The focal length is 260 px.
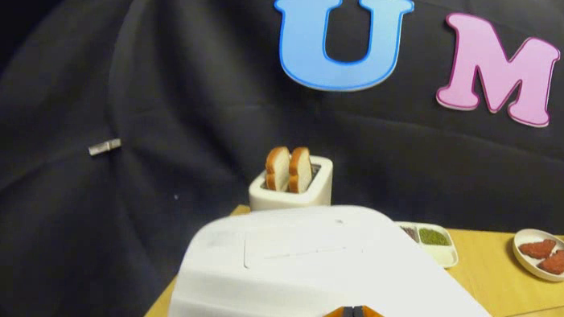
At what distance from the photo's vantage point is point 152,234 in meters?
0.75

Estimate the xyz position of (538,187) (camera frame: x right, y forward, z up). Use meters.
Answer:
(0.715, 0.455, -0.056)

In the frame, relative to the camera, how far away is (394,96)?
54.1 cm

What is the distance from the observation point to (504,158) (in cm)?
48.3

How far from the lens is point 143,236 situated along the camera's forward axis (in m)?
0.73

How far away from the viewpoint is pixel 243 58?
0.61 m

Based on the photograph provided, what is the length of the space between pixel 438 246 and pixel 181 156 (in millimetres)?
704

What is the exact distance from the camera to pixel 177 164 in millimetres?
717

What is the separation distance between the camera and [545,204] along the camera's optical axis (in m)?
0.45

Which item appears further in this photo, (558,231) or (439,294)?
(558,231)

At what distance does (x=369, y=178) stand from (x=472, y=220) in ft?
1.10

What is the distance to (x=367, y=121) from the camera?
574mm

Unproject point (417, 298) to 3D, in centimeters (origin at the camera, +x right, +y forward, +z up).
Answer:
(9.0, 13.5, -11.0)

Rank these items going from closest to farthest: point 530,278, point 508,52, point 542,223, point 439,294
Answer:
1. point 439,294
2. point 530,278
3. point 508,52
4. point 542,223

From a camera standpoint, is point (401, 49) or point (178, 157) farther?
point (178, 157)

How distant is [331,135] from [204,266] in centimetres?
47.3

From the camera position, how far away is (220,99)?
2.120 feet

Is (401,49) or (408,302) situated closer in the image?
(408,302)

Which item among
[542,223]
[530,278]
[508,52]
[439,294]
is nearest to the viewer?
[439,294]

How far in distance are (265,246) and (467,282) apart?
39.4cm

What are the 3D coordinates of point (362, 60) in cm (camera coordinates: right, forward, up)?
(16.6, 53.6, 26.3)

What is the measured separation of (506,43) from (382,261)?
0.67 meters

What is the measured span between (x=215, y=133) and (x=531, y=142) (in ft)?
2.80
